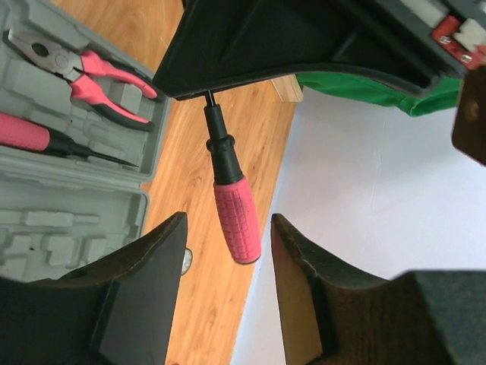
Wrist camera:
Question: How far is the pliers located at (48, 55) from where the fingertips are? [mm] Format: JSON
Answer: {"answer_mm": 209}

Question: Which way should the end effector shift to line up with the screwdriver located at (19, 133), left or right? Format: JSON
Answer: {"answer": "left"}

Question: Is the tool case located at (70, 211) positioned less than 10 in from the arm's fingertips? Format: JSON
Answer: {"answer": true}

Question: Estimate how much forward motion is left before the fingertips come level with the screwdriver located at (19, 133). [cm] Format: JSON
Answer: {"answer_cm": 8.6}

